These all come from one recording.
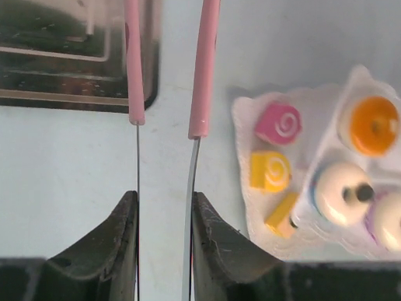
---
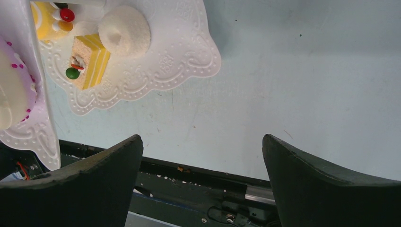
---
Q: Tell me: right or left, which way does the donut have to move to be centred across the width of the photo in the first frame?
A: Left.
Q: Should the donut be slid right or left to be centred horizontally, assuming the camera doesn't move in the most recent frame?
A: Right.
